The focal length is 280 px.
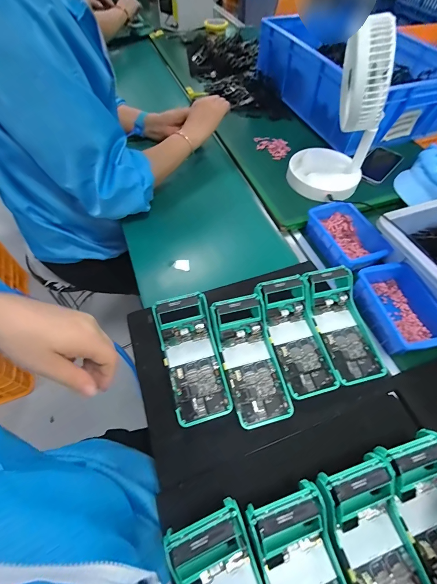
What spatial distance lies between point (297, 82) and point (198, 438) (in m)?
0.847

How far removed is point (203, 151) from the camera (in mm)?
690

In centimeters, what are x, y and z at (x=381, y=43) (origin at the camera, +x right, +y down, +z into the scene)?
(23.1, -35.0, 39.4)

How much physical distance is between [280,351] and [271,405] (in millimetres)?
78

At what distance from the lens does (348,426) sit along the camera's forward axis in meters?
0.387

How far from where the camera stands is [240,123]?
75.0 centimetres

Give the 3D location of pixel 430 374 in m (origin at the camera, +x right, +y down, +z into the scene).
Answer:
(0.371, 0.145, 0.495)

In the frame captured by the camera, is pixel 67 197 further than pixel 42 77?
Yes

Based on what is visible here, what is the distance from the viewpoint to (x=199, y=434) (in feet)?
1.182

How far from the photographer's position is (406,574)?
0.296 metres

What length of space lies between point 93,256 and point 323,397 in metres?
0.587

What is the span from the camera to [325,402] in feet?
1.268

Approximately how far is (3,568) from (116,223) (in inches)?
24.32

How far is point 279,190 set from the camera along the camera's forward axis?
2.317ft

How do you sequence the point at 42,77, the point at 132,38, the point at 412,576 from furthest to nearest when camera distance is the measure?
the point at 132,38
the point at 42,77
the point at 412,576

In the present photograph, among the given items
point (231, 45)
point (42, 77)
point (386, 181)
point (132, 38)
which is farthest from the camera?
point (132, 38)

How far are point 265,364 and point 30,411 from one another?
3.279ft

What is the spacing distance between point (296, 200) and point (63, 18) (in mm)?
535

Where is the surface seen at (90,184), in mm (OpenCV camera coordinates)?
(-228, -191, 499)

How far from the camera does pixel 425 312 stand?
0.464 metres

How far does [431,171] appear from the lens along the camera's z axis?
0.585m

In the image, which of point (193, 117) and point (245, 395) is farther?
point (193, 117)

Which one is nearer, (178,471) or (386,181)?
(178,471)
